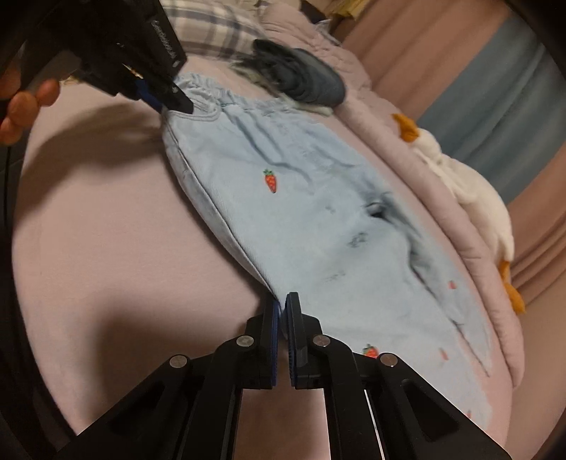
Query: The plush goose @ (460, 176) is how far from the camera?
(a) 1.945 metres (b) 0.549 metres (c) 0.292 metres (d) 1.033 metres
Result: b
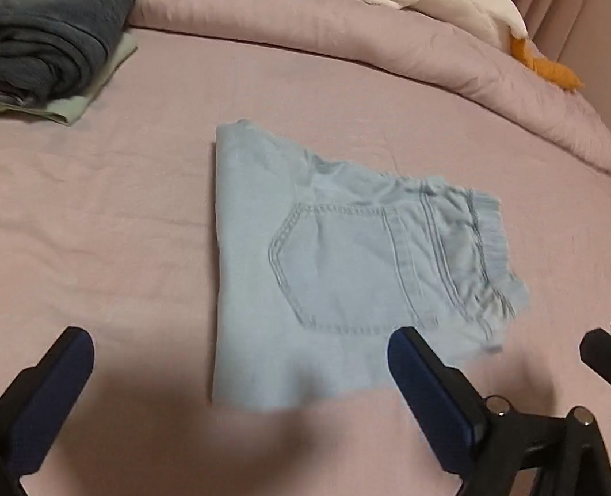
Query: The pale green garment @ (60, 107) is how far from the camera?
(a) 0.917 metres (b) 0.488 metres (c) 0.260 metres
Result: c
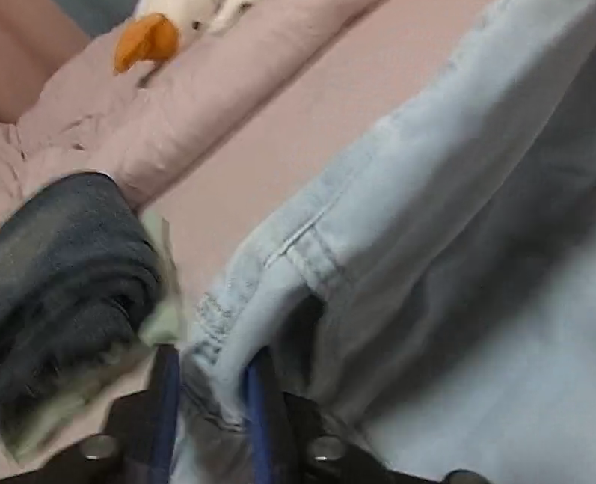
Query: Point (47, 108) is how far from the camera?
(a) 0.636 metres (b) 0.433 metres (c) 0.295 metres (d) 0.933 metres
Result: d
